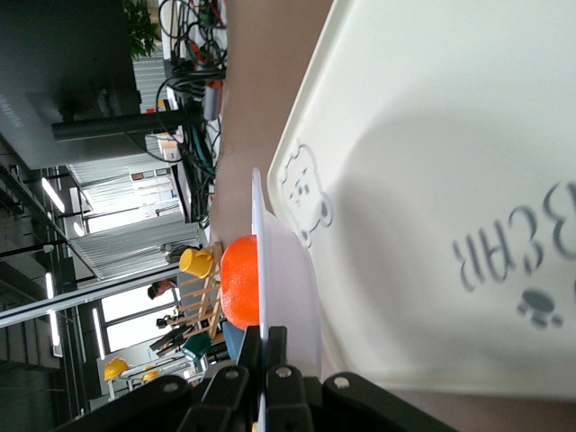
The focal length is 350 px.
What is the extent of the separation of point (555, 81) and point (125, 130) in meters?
0.866

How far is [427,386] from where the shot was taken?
0.848ft

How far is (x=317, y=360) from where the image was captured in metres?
0.179

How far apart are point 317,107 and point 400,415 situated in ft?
0.901

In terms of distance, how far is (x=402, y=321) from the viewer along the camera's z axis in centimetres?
27.2

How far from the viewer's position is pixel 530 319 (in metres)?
0.174

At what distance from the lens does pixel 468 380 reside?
219 millimetres

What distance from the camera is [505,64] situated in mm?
157

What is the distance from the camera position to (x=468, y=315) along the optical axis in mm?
210

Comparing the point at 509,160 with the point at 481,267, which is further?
the point at 481,267

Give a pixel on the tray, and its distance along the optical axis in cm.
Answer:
[431,162], 21.1 cm

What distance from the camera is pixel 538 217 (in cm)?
15.9

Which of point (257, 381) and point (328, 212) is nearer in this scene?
point (257, 381)

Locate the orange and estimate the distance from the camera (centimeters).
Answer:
[239, 280], 21.4 centimeters

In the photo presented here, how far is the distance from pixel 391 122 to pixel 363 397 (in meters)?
0.183

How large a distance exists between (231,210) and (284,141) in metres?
0.414

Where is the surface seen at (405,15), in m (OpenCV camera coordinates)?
(0.067, -0.118, 0.202)

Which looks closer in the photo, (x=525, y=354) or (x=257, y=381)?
(x=257, y=381)

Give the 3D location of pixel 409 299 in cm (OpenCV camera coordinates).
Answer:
(8.9, 6.1, 26.0)
